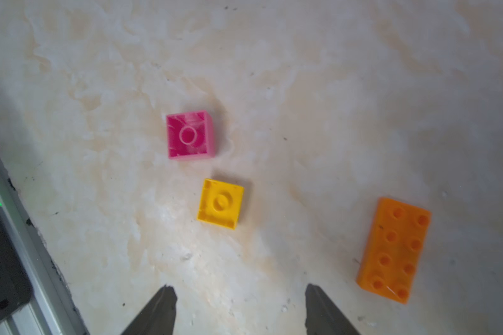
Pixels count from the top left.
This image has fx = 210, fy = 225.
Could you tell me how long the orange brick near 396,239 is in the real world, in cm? 6.2
